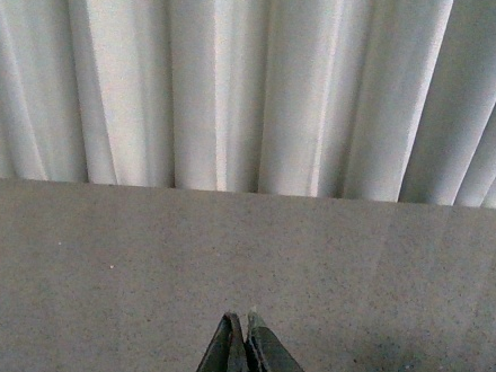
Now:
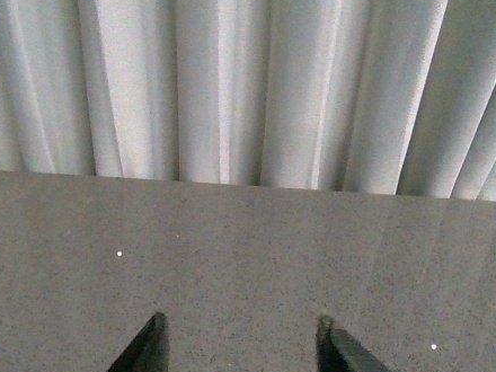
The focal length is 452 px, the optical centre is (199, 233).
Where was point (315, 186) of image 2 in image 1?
[315, 193]
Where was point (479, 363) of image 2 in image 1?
out of view
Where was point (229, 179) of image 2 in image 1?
[226, 186]
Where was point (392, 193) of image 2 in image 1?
[394, 200]
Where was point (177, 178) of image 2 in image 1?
[173, 185]
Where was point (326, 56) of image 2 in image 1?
[326, 60]
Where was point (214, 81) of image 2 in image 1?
[210, 85]
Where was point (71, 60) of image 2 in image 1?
[62, 63]
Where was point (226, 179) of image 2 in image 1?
[222, 186]
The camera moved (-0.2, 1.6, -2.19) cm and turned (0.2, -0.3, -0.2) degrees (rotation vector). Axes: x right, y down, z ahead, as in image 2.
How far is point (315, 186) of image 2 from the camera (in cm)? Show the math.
Same point in image 1: (315, 193)
Lens distortion: small
Corrected for the turn = (315, 193) rotated by (-0.2, 0.3, 0.2) degrees = (318, 195)
Shift in y = 195 - 186 = 9 px, too small to triangulate
Depth by eye ~ 72.1 cm
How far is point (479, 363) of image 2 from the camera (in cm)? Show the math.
Same point in image 1: out of view, so can't triangulate
Depth by eye ~ 40.5 cm
